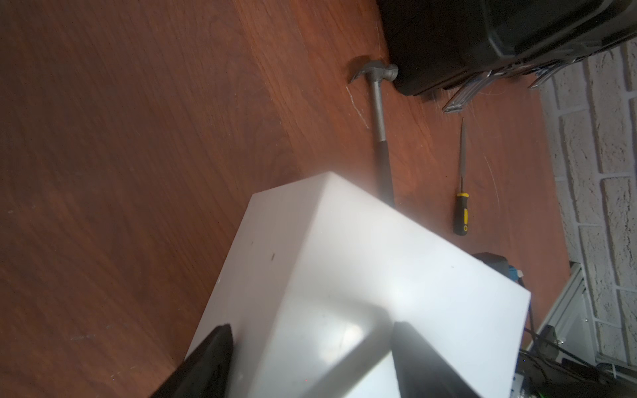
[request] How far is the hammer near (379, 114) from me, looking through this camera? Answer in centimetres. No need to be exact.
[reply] 27
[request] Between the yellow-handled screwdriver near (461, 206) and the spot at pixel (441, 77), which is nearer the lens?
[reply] spot at pixel (441, 77)
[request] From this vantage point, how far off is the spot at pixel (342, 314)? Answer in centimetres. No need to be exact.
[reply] 9
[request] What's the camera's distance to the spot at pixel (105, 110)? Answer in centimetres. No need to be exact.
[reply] 16
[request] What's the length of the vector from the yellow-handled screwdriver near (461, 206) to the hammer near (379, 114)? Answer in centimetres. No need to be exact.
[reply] 19
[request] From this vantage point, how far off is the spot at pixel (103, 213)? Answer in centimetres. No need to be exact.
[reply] 16
